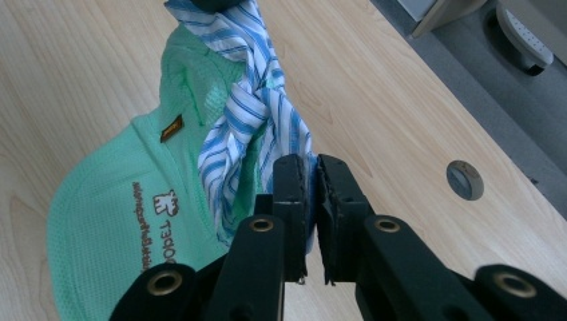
Need the closer of pixel <368, 285> and pixel <222, 187> to the camera.
Answer: Pixel <368, 285>
Between pixel <329, 46> and pixel <539, 114>, how far is it?
Answer: ~139 cm
Does pixel <539, 114> or pixel <329, 46> sit farther from the camera?
Answer: Pixel <539, 114>
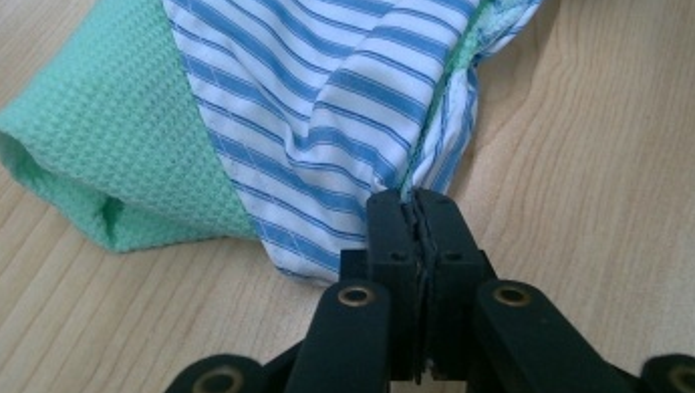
Need the closer of pixel <168, 248> and pixel <389, 162> to the camera.
Answer: Pixel <389, 162>
Between pixel <164, 192> and pixel <575, 17>, how far is it?
Answer: ~14 cm
Does pixel <575, 17> or pixel <681, 154> sit farther from the camera?
Answer: Pixel <575, 17>
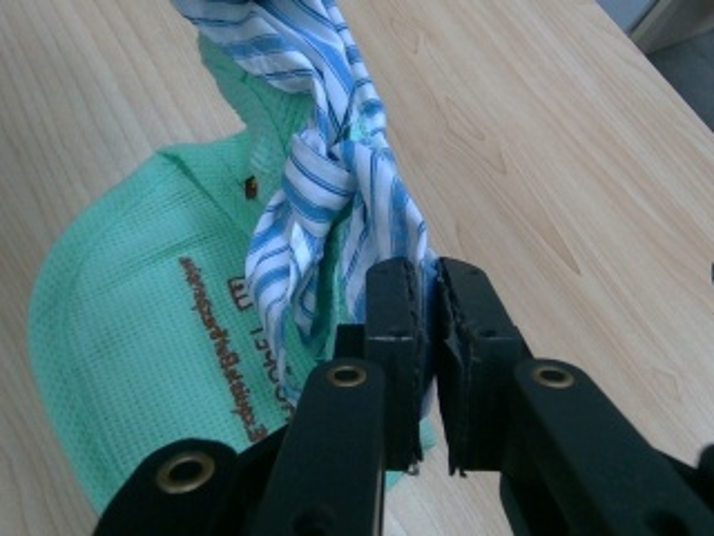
Need the closer of pixel <576, 30> and pixel <418, 121> to the camera.
Answer: Pixel <418, 121>
Between pixel <427, 472> and pixel <52, 434>, how far is it?
Answer: ~15 cm
Does pixel <427, 472> or pixel <485, 224> sit farther from the camera?
Answer: Pixel <485, 224>
